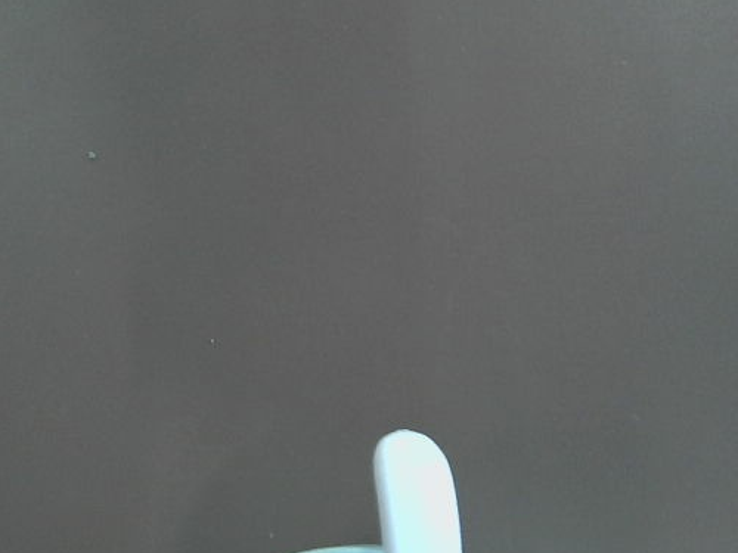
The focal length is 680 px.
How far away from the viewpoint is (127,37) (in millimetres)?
287

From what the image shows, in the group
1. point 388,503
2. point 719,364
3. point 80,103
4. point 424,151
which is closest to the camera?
point 388,503

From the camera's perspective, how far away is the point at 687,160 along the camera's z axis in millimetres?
227

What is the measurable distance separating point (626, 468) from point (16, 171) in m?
0.268

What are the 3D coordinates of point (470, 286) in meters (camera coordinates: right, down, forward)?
(0.035, 0.004, 0.239)

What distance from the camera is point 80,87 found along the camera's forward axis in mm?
290

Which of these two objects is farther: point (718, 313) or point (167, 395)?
point (167, 395)

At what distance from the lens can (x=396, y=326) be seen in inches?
9.62

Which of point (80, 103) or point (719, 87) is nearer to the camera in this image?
point (719, 87)

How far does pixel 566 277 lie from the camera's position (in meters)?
0.232

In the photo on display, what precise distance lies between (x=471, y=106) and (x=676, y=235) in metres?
0.083

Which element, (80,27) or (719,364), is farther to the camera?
(80,27)

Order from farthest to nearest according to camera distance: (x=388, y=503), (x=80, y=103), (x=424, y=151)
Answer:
(x=80, y=103)
(x=424, y=151)
(x=388, y=503)

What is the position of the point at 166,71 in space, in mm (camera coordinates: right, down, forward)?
(-83, -83, 281)

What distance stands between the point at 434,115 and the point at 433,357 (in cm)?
8.8

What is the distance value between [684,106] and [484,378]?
11.2 centimetres

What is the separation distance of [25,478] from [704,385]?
0.258 m

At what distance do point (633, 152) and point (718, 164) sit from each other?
1.04 inches

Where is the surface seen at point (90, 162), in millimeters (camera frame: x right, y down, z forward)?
(-115, -47, 285)

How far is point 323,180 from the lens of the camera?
10.16 inches

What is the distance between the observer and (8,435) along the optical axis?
279mm

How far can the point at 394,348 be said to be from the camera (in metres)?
0.244

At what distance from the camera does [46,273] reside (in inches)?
11.17
